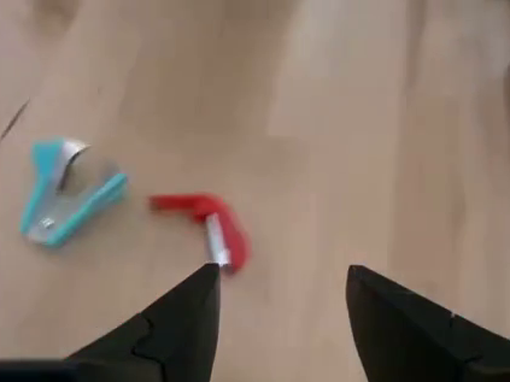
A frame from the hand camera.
- Would a 0.2 m advance of the TCP along its approach vector fall short of the teal staple remover at (60, 209)?
- no
- Operator check: the teal staple remover at (60, 209) left or right of TCP? Tell me briefly.
- Left!
